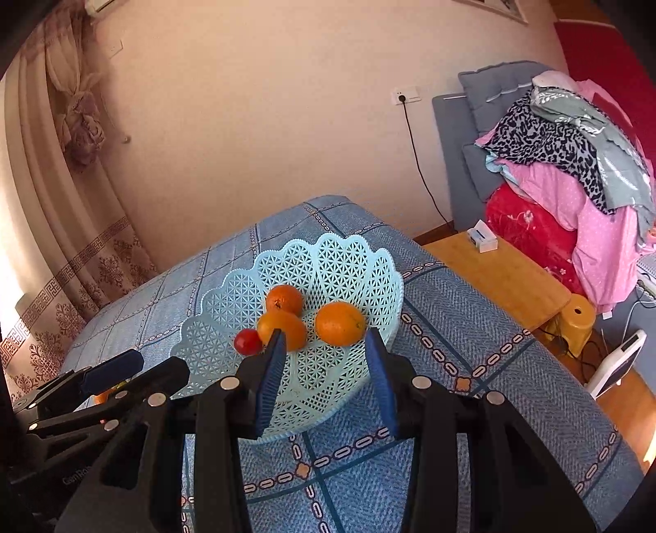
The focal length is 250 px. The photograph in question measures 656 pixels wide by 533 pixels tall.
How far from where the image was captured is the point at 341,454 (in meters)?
0.13

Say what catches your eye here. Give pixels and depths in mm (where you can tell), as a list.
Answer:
- red tomato (248,341): 227 mm
- light blue lattice basket (360,263): 233 mm
- small white box (484,240): 865 mm
- wooden side table (500,271): 768 mm
- curtain (60,228)

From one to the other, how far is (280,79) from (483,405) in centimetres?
125.5

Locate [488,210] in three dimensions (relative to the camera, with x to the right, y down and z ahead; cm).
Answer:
(84.3, -31.5, 108.9)

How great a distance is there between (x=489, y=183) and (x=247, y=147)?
1.22m

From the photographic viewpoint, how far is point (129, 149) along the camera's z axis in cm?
81.5

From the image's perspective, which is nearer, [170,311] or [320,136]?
[170,311]

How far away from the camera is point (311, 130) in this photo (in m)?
1.05

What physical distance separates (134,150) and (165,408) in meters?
1.29

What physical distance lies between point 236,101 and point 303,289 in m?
1.05

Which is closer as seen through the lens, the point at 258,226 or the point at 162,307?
the point at 162,307

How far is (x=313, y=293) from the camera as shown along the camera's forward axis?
0.27 metres

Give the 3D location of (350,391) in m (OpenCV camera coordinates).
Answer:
(0.013, 0.061, 0.117)

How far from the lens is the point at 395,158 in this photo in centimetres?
120.8

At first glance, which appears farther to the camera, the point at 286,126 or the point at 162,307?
the point at 286,126

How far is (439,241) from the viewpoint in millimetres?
1029

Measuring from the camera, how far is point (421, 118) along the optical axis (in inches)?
44.45

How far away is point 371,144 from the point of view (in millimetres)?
1146
